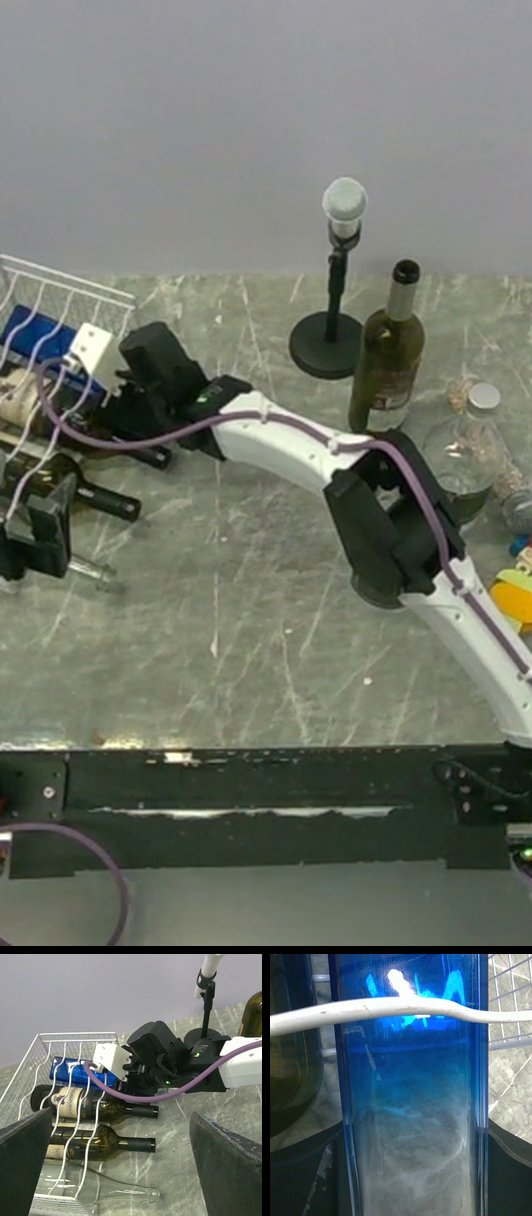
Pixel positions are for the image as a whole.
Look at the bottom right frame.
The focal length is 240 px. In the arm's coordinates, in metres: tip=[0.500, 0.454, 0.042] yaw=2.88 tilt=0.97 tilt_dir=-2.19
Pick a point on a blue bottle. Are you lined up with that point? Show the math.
Blue bottle: at (413, 1118)
Going straight down, the gripper lands at: (405, 1109)
Gap right in the image ~ -0.026 m (measured parallel to the ground, though from here the point appears right of the landing spot)
Gap up in the image ~ 0.005 m (measured parallel to the ground, though from here the point appears below the landing spot)
Image right, in the arm's axes = (cos(yaw), sin(yaw)) = (cos(2.88), sin(2.88)) = (-0.966, 0.259)
Image up, in the arm's axes = (-sin(yaw), cos(yaw)) = (-0.259, -0.966)
Move = gap right * image right + gap up * image up = -0.026 * (-0.966, 0.259) + 0.005 * (-0.259, -0.966) = (0.024, -0.012) m
Goal = tip + move = (0.500, 0.454) + (0.024, -0.012) = (0.524, 0.442) m
Distance to move = sqrt(0.024**2 + (-0.012)**2) = 0.027 m
Lined up (within 0.02 m)? 0.027 >= 0.02, so no
